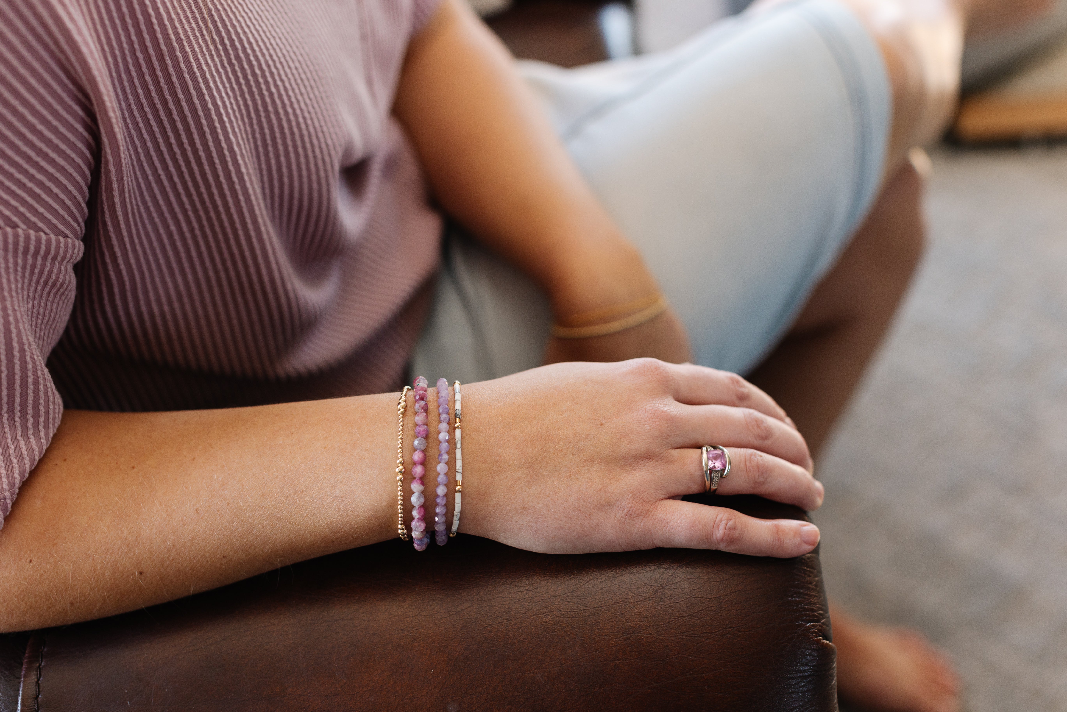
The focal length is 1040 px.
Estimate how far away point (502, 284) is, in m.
0.578
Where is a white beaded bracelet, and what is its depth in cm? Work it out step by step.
Pixel: (458, 461)
Edge pixels: (454, 536), (458, 381)
Size in the image = sqrt((458 - 454)**2 + (536 - 381)**2) = 155 px
Real size ~ 6.2 cm
Distance from the camera = focal length * real size / size in the image = 1040 * 6.2 / 155 = 41.6 cm
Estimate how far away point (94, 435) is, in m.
0.412
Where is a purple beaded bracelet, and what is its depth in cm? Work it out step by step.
Pixel: (419, 463)
Edge pixels: (417, 549), (419, 376)
Size in the image = sqrt((419 - 417)**2 + (549 - 376)**2) = 173 px
Real size ~ 6.9 cm
Distance from the camera = focal length * real size / size in the image = 1040 * 6.9 / 173 = 41.5 cm
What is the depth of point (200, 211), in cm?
43.1
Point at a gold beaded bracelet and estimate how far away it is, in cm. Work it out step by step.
Pixel: (400, 461)
Edge pixels: (400, 537), (403, 386)
Size in the image = sqrt((403 - 400)**2 + (537 - 386)**2) = 151 px
Real size ~ 6.2 cm
Distance from the camera = focal length * real size / size in the image = 1040 * 6.2 / 151 = 42.7 cm
